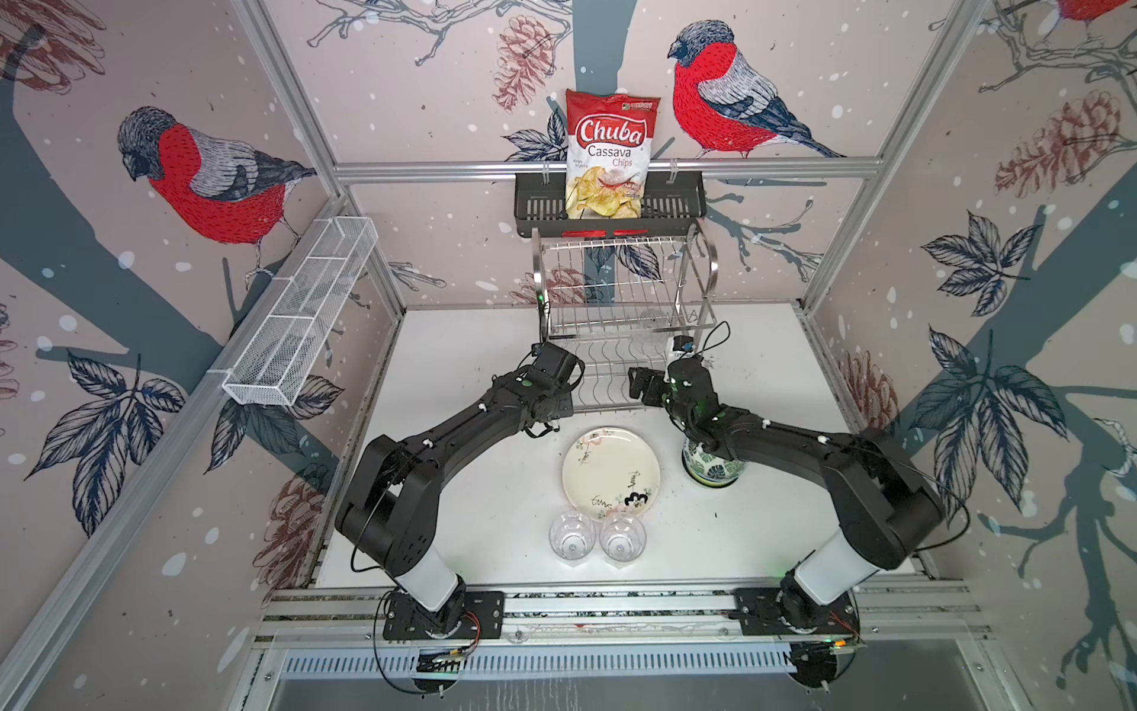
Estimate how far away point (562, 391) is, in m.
0.817
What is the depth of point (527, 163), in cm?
96.2
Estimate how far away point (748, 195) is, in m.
1.026
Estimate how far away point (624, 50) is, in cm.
81.1
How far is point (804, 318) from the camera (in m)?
1.246
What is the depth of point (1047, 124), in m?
0.613
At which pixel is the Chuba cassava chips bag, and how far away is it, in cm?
(610, 138), 84.1 cm
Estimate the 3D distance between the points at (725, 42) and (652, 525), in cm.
93.2
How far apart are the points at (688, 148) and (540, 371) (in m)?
0.613
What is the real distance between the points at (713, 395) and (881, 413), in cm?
53.9
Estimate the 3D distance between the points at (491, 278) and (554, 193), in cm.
35.7
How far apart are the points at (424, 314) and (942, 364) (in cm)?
122.2
